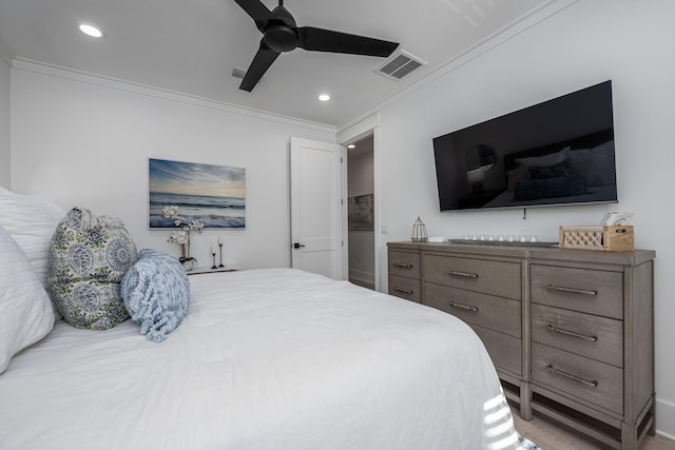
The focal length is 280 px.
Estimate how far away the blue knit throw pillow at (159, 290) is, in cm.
101.2
